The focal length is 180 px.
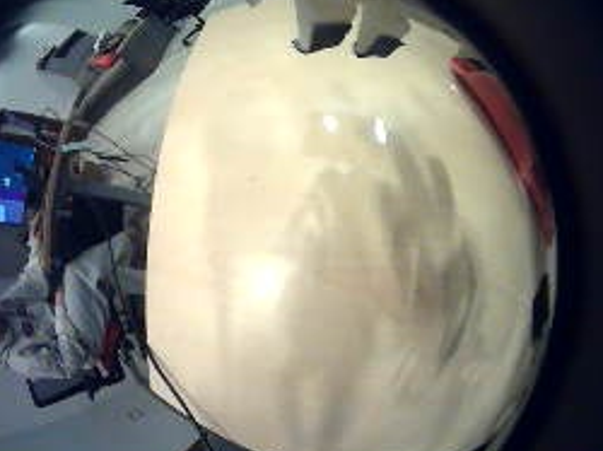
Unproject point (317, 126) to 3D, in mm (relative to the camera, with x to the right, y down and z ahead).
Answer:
(18, -88, 160)

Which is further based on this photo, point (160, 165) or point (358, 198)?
point (160, 165)

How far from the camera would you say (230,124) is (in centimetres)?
17.5

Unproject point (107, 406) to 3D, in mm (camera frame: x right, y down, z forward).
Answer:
(-1386, 1421, 348)

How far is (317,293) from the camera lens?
0.140 m

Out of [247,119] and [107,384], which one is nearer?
[247,119]

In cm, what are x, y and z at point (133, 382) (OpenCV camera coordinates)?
(-144.2, 146.0, 74.8)

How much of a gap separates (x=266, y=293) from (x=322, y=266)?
0.167 ft

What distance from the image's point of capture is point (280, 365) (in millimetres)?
132

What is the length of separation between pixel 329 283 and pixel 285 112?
0.521ft

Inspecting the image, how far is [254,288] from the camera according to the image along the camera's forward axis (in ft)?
0.480

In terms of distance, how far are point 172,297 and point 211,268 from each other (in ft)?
0.228

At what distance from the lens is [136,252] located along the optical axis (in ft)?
2.954

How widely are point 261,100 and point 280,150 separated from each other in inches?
2.74

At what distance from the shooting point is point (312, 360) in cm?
13.0

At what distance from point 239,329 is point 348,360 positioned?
0.100 m

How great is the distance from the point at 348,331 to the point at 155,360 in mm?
249

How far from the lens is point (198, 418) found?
124mm

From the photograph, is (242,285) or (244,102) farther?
(244,102)

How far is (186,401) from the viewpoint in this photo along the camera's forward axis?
131mm

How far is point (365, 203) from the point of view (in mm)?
145

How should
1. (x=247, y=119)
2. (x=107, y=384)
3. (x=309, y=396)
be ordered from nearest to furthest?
(x=309, y=396)
(x=247, y=119)
(x=107, y=384)

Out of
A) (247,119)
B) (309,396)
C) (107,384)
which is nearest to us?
(309,396)
